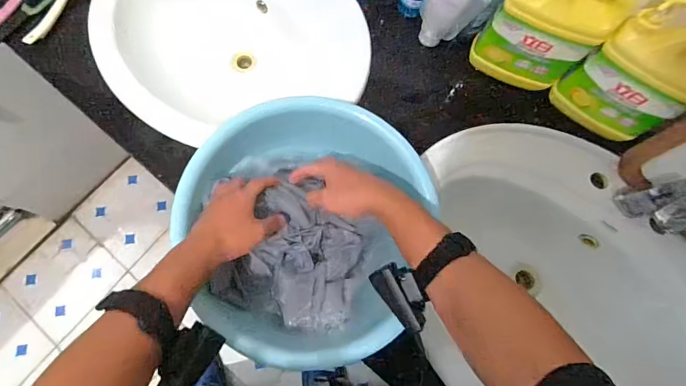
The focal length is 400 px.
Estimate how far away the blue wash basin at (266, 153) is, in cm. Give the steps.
Edge pixels: (307, 96), (307, 371)
True span ~ 37.7 cm
Span in pixels = 371 - 96 = 275 px
Depth = focal length * true span / span in pixels = 400 * 37.7 / 275 = 54.8 cm
